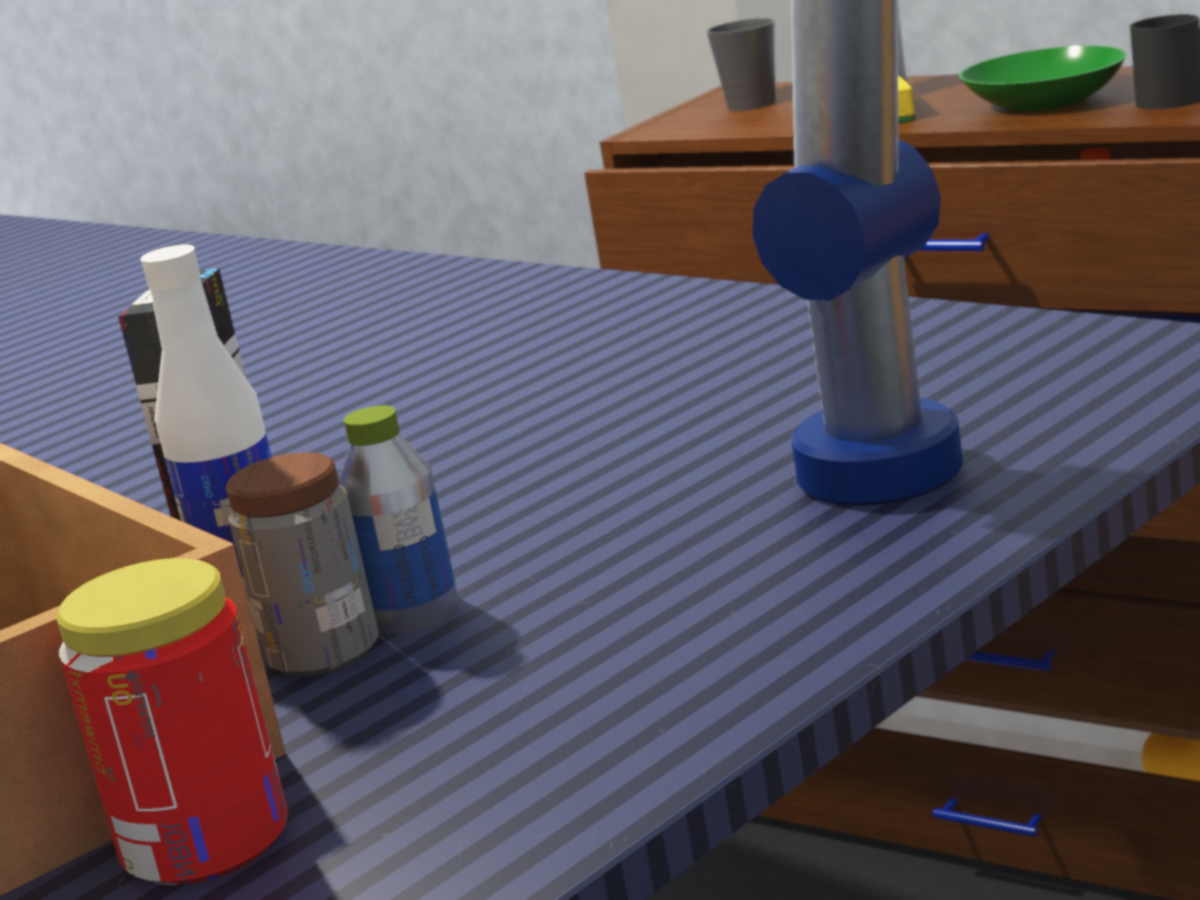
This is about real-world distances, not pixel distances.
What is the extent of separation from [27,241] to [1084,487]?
5.220 ft

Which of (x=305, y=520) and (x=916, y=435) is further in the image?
(x=916, y=435)

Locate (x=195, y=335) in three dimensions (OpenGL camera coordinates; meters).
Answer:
(-0.230, 0.065, -1.125)

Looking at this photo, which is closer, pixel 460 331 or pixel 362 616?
pixel 362 616

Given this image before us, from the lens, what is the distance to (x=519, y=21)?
4806 millimetres

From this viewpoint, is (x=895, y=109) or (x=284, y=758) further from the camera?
(x=895, y=109)

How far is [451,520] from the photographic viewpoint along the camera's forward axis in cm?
129.9

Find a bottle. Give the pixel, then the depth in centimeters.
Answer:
(397, 524), 112.3 centimeters

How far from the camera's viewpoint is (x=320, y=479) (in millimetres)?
1082

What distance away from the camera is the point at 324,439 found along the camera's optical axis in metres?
1.500

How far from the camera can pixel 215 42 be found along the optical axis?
541.0 centimetres

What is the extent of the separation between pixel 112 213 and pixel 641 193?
403.2cm

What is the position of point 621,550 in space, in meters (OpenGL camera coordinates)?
(0.013, -0.061, -1.205)

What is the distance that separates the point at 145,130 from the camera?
18.703 ft

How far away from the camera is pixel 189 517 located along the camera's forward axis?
1154mm

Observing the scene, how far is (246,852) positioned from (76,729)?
0.106 metres

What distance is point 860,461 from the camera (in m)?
1.192

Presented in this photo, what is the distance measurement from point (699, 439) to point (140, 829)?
0.564m
